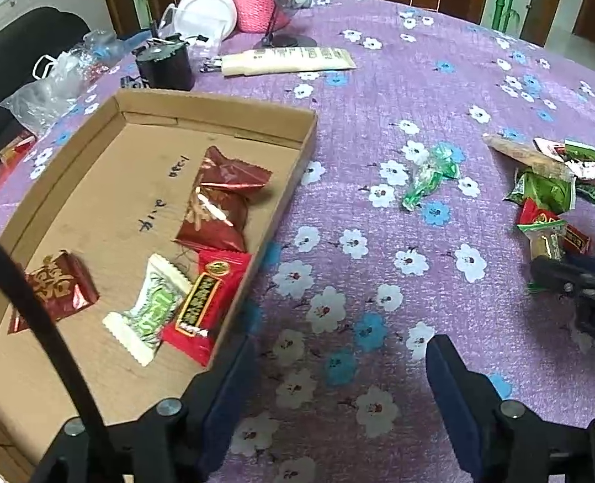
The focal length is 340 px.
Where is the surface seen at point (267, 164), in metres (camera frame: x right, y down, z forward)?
(-0.022, -0.056, 0.243)

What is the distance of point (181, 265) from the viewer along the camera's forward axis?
0.648ft

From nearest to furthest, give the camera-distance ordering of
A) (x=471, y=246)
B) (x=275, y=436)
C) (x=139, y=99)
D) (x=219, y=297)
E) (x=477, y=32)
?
1. (x=275, y=436)
2. (x=219, y=297)
3. (x=471, y=246)
4. (x=139, y=99)
5. (x=477, y=32)

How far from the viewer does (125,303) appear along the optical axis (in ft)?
0.609

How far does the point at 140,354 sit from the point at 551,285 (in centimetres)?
23.3

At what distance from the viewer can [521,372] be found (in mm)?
150

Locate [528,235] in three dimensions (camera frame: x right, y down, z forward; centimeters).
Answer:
(15.1, -0.5, 18.6)

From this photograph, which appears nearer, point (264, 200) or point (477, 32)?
point (264, 200)

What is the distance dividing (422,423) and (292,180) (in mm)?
156

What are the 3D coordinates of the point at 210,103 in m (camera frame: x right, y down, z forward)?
(-0.070, -0.107, 0.243)

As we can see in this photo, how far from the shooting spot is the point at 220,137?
262 millimetres

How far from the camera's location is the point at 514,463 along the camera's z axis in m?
0.048

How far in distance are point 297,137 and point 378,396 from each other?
0.181 meters

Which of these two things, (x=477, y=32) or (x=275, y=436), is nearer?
(x=275, y=436)

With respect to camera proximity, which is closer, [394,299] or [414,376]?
[414,376]

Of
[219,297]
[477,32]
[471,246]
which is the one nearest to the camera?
[219,297]

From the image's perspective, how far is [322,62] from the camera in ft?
1.051

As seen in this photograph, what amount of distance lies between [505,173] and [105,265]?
1.012 feet

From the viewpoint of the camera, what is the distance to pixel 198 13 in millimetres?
344

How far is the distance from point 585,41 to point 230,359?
4.893 m

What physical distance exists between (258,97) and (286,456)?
0.292m

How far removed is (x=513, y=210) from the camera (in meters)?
0.215

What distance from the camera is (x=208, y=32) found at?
0.363 meters
